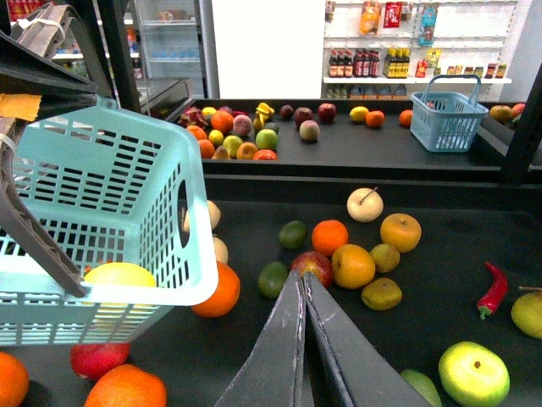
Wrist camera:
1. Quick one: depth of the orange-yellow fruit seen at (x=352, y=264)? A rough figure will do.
64 cm
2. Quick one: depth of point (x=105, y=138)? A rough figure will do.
49 cm
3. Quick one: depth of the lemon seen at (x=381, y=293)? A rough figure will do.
61 cm
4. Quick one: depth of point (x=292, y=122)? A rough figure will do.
150 cm
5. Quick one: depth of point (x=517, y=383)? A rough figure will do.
50 cm
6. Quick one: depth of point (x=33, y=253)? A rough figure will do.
23 cm
